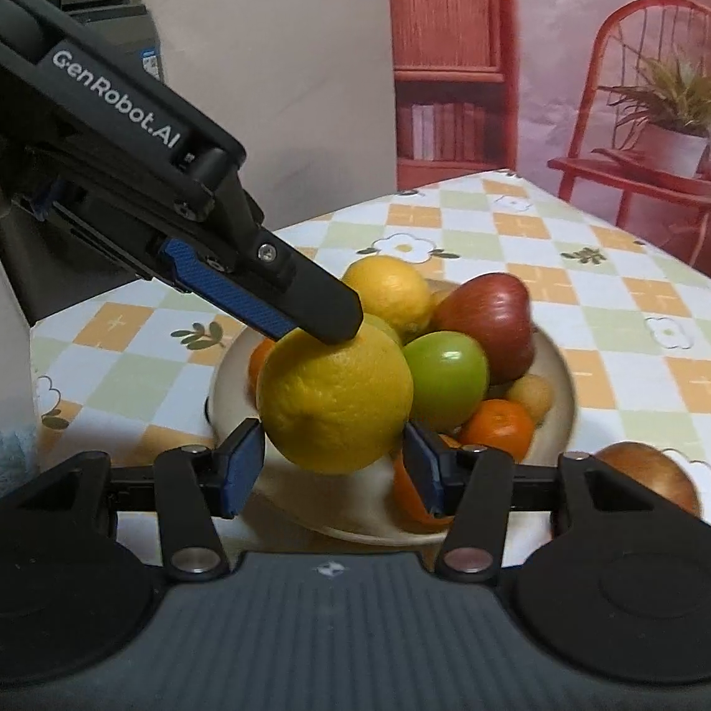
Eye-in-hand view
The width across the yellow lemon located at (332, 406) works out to 4.7 centimetres.
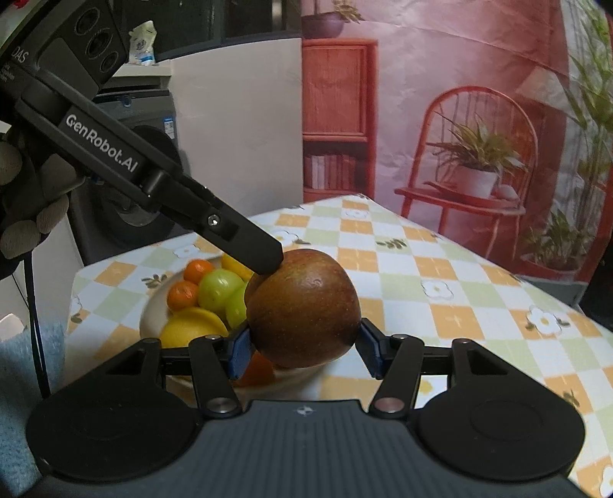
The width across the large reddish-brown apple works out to 5.0 centimetres.
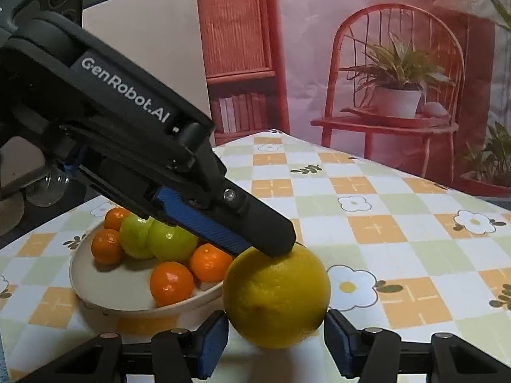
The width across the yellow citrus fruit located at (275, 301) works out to 4.7 centimetres.
